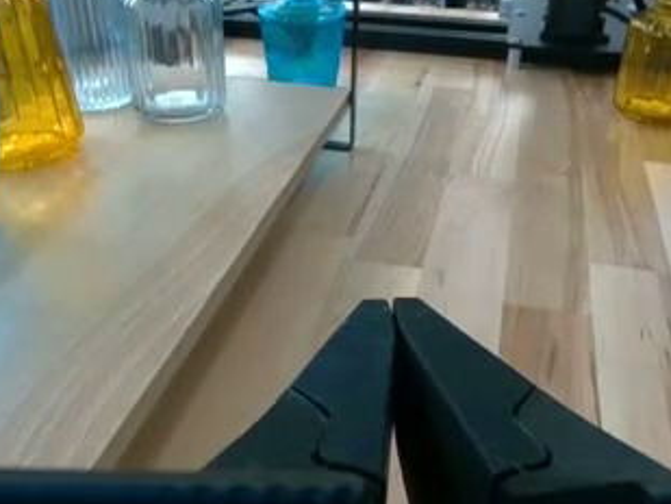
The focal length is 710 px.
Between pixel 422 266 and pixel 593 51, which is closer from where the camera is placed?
pixel 422 266

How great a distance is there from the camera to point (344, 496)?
0.035m

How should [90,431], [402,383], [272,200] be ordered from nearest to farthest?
[402,383]
[90,431]
[272,200]

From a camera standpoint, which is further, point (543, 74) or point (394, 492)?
point (543, 74)

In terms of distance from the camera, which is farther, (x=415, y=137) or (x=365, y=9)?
(x=365, y=9)

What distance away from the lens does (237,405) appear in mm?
299

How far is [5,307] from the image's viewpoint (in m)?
0.281

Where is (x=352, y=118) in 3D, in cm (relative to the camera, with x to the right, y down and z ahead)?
(1.3, -10.2, 52.9)

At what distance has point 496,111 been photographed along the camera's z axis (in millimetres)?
571

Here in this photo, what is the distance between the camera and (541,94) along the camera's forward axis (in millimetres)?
604

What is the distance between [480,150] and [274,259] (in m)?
0.199

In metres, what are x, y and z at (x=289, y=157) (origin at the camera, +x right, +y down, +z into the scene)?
(-0.026, -0.054, 0.399)

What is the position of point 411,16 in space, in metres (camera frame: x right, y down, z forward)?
(0.083, -0.257, 0.753)

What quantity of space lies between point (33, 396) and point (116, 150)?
7.73 inches

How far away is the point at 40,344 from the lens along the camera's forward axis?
0.263 m

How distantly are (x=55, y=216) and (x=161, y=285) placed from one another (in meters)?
0.084

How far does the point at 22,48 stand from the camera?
1.167 ft

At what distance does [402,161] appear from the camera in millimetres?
495

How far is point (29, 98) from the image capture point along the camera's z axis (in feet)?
1.203

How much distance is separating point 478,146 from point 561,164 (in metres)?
0.061

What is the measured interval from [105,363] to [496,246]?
232 millimetres

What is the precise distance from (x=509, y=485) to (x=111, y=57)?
0.432m

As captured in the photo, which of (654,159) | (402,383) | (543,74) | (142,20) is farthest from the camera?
(543,74)
